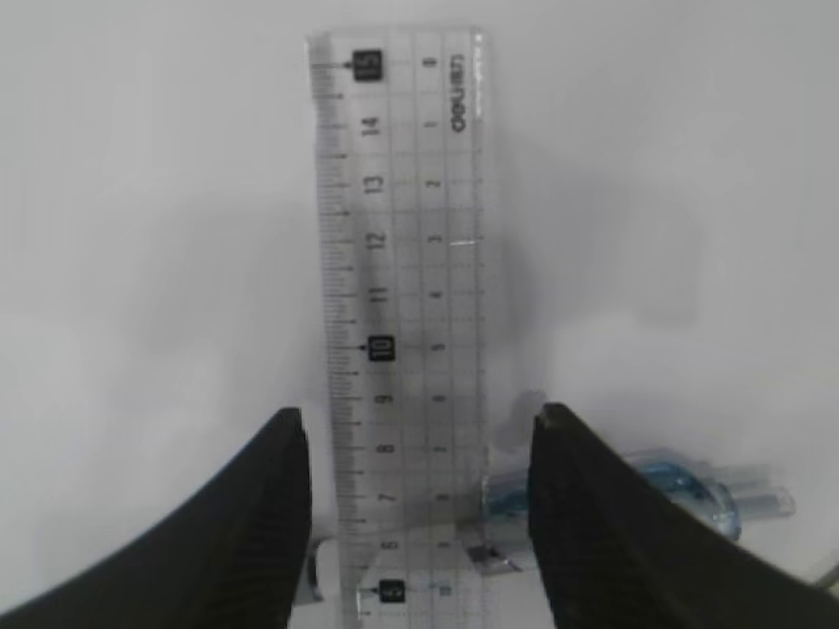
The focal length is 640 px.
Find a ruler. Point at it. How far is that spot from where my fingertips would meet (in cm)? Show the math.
Where the fingertips would meet: at (416, 424), depth ≈ 12.1 cm
Ruler: at (395, 92), depth ≈ 11.3 cm
Forward = object depth − fingertip depth = 11.3 − 12.1 = -0.8 cm
Right of the fingertips ≈ -0.4 cm
Down from the fingertips ≈ -6.0 cm
Total distance = √(forward² + right² + down²) = √((-0.8)² + (-0.4)² + (-6.0)²) = 6.1 cm
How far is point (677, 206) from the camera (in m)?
0.116
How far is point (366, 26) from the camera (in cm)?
11.0
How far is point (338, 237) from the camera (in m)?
0.121
